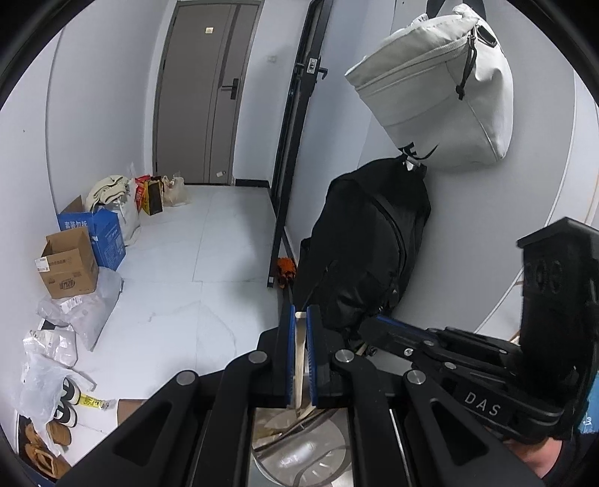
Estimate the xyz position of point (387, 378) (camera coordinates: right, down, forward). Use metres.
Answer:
(0.031, 0.043, 0.068)

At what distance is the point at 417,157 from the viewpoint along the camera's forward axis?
0.891 feet

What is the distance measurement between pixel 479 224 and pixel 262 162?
220.7cm

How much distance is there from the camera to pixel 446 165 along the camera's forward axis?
276mm

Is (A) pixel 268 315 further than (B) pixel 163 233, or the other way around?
(B) pixel 163 233

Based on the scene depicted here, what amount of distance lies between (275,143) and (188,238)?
1324mm

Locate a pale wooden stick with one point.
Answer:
(298, 360)

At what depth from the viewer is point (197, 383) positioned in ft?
0.20

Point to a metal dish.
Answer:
(322,457)

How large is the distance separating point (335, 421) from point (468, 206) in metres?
0.36

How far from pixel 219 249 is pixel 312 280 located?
954mm

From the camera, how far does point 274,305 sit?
105.1 cm

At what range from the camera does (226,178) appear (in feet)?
7.25

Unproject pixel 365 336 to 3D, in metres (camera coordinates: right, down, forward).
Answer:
(0.045, 0.055, 0.147)

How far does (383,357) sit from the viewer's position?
501 millimetres

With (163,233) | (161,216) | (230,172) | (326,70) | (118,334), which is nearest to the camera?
(326,70)

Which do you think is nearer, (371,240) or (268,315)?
(371,240)

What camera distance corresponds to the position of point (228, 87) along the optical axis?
5.380ft

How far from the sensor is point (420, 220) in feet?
1.13
